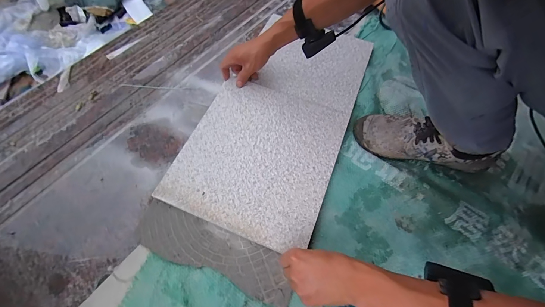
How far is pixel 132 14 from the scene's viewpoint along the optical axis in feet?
5.08

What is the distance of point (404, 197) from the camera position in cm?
52.7

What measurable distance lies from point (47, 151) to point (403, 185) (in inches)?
29.35

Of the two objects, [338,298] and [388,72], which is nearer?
[338,298]

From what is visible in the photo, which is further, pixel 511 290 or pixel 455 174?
pixel 455 174

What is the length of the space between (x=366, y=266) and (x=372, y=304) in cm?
4.4

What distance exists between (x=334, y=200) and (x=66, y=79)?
49.97 inches

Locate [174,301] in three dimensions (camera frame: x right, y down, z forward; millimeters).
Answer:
(-163, 246, 430)

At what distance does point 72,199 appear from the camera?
50.9 cm

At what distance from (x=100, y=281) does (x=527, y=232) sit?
773 millimetres

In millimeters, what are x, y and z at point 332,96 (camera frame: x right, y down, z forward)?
(147, -139, 632)

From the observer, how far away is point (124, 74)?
919 millimetres

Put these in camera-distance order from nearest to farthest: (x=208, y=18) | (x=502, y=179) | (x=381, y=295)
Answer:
(x=381, y=295) < (x=502, y=179) < (x=208, y=18)

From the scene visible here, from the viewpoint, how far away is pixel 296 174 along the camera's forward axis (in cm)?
52.5

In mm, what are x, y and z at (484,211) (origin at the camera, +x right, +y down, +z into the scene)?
(410, 113, 501)

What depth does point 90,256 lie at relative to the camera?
46.2 centimetres

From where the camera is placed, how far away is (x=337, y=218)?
1.668 feet

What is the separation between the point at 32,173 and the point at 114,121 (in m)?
0.18

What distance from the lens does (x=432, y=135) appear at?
19.67 inches

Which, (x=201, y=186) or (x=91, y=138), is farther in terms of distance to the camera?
(x=91, y=138)

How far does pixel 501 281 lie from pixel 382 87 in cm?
46.5

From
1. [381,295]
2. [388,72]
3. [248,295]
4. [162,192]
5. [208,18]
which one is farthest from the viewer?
[208,18]

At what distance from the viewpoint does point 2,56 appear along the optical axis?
49.21 inches
